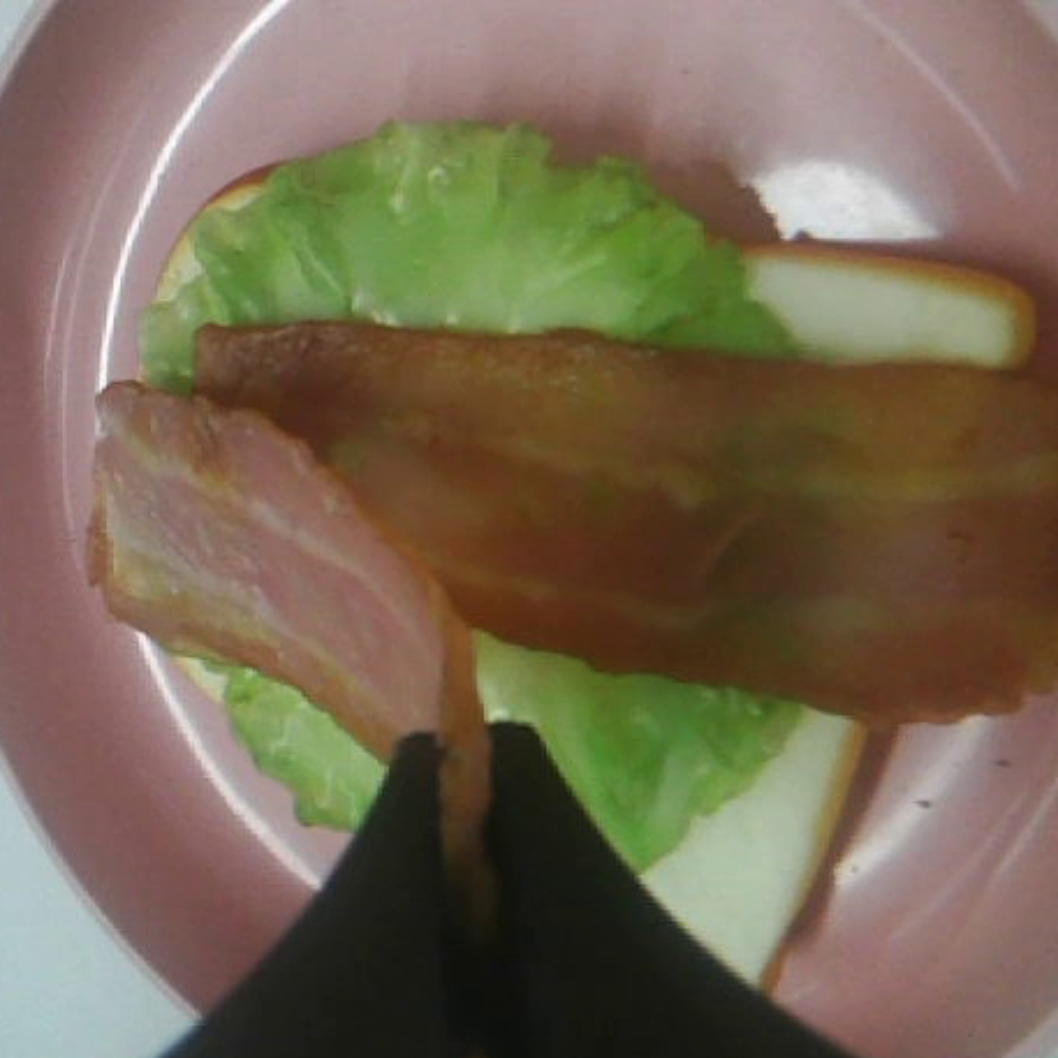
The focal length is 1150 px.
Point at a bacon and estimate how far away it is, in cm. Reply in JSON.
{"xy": [834, 538], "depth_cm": 14.1}
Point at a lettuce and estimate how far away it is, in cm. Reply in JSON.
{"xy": [424, 225], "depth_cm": 16.4}
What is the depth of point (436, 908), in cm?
8.5
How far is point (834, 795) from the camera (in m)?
0.159
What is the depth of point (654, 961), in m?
0.076
